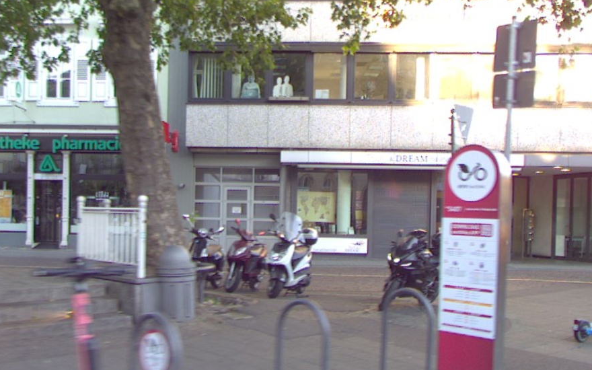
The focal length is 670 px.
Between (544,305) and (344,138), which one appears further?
(344,138)

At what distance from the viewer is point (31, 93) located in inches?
876

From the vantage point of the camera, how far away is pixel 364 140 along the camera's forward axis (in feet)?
72.8

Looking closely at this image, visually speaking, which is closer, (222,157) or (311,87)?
(222,157)

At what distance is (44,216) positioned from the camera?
2569 cm

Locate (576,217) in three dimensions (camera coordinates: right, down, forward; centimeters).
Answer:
(983, 115, 2501)

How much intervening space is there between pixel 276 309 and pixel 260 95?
1385cm

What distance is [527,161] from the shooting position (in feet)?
71.5

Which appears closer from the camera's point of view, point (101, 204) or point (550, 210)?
point (101, 204)

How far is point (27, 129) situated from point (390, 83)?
1224 centimetres

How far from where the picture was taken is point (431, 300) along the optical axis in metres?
5.11

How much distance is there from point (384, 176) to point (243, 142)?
4.84 m

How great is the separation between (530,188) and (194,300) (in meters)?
21.5

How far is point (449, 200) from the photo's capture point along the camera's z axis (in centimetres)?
582

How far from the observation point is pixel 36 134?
22.2 m

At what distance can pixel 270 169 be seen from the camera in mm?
22879

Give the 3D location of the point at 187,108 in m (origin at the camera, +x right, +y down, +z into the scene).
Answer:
(-3.65, -2.45, 22.08)

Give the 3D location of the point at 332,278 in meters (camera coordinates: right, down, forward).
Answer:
(0.80, 2.05, 15.30)

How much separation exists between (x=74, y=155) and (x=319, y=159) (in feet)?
28.3

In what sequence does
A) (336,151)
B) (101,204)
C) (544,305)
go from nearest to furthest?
(101,204)
(544,305)
(336,151)

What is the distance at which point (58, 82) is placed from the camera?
2647 centimetres

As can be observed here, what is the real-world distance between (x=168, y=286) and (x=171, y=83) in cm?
1528

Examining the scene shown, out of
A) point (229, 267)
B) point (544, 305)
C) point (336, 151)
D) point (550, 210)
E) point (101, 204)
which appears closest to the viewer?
point (101, 204)
